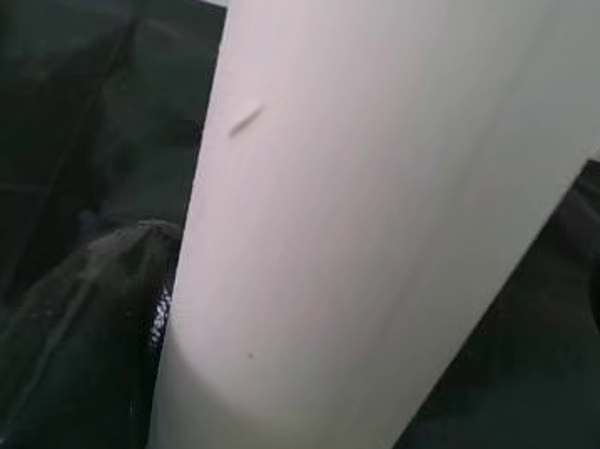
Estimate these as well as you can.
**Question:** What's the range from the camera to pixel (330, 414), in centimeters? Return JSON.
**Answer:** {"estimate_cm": 7.5}

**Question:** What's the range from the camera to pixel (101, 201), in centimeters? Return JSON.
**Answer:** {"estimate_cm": 36.3}

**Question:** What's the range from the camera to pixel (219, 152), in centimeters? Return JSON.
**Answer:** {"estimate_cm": 6.5}

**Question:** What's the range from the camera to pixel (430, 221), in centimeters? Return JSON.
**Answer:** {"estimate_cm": 6.0}

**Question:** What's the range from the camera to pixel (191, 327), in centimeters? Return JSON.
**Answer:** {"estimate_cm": 7.3}

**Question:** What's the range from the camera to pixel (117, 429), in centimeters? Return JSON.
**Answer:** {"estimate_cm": 7.3}

